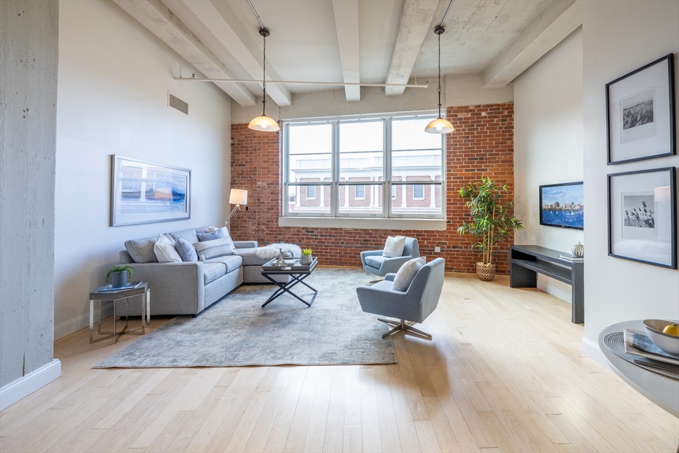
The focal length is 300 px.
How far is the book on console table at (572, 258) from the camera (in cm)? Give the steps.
Edges: (558, 255), (583, 261)
Real size: about 32.5 cm
Apparent size = sqrt((583 - 558)^2 + (261 - 255)^2) = 26 px
Distance from the camera = focal length * real size / apparent size = 300 * 32.5 / 26 = 375.0 cm
